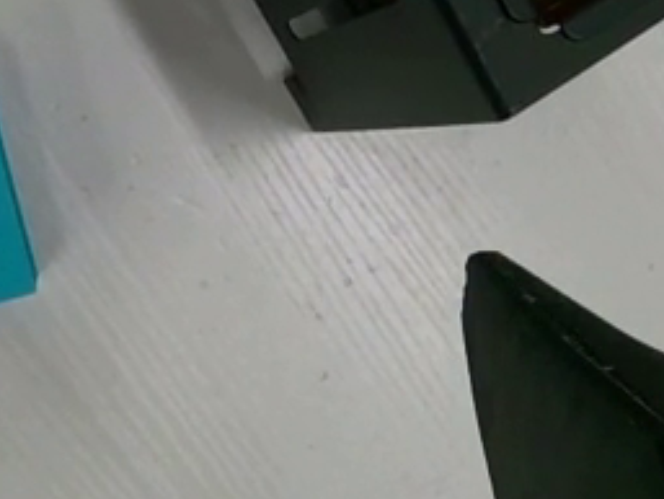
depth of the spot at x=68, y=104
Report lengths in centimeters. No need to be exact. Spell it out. Twenty-nine centimetres
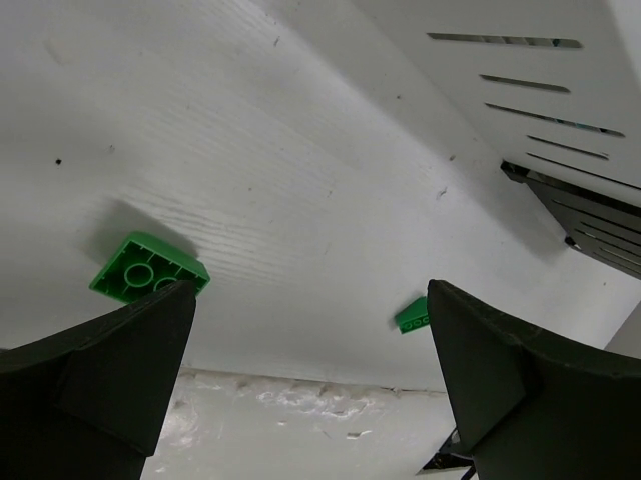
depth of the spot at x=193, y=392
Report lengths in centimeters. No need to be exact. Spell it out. Twenty-six centimetres
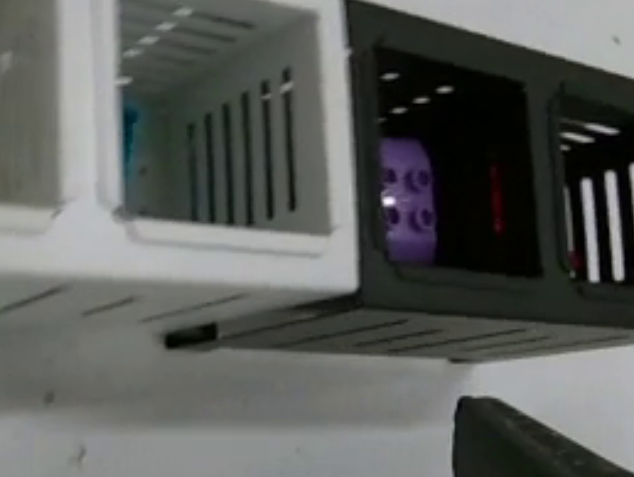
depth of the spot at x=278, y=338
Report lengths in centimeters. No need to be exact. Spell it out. Thirty-eight centimetres
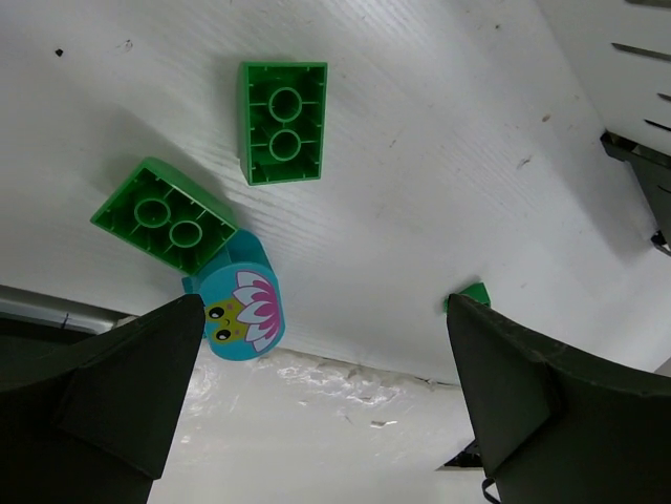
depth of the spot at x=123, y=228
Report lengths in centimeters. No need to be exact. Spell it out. Sixteen centimetres
